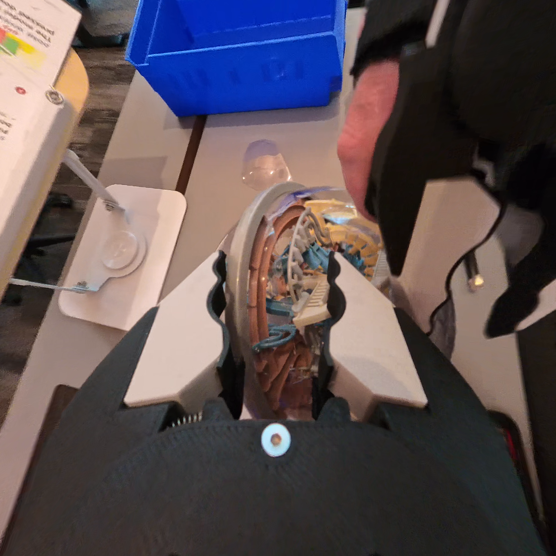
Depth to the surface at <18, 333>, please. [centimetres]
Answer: 126.5 centimetres
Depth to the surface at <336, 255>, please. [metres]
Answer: 0.123 metres
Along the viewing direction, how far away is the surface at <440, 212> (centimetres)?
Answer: 7.8 centimetres
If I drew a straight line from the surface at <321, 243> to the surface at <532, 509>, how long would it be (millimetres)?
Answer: 344 millimetres
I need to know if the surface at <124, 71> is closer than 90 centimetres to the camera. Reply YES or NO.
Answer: NO
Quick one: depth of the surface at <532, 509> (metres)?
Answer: 0.229 metres
